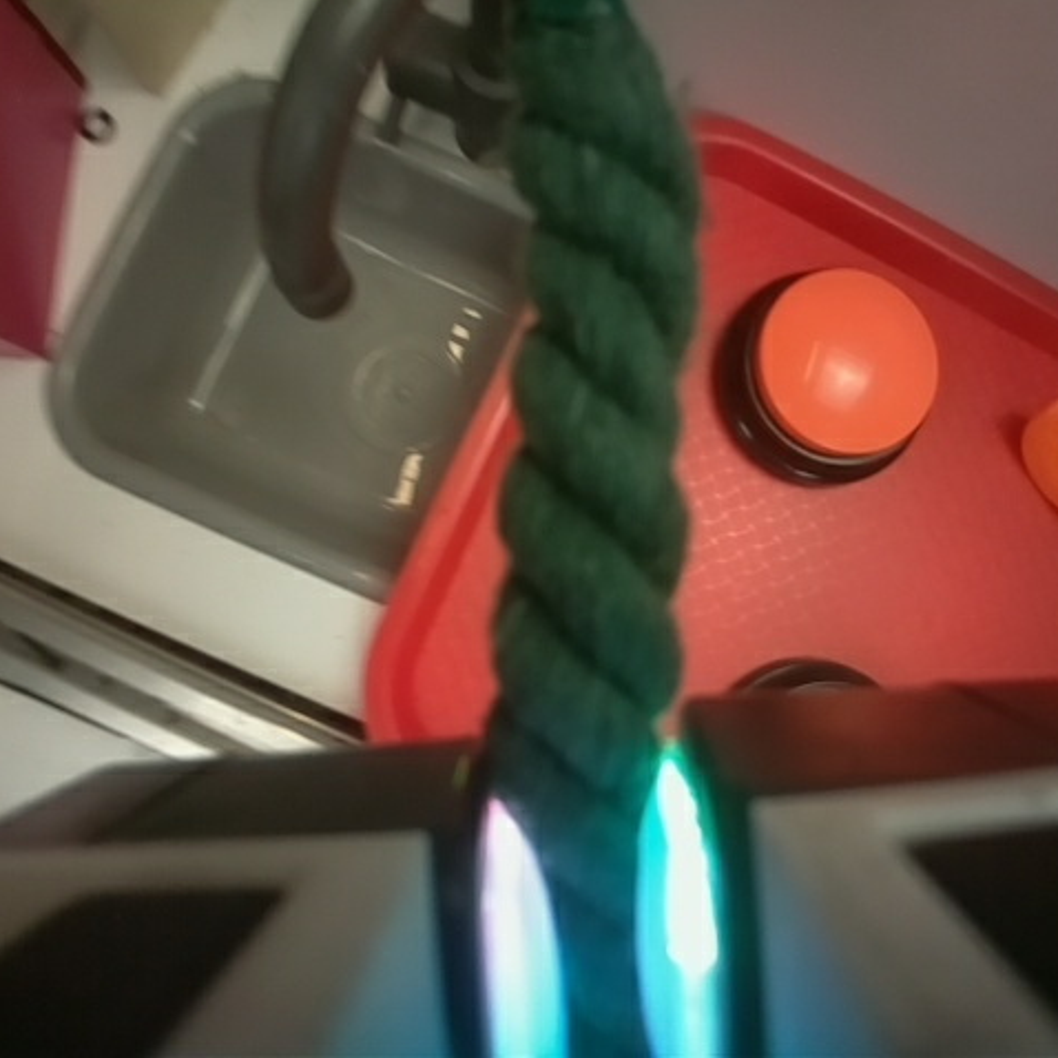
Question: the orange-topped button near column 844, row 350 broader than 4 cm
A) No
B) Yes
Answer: B

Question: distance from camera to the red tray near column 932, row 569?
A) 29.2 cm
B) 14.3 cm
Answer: A

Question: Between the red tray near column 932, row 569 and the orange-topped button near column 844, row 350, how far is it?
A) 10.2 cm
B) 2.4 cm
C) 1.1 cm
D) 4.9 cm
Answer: A

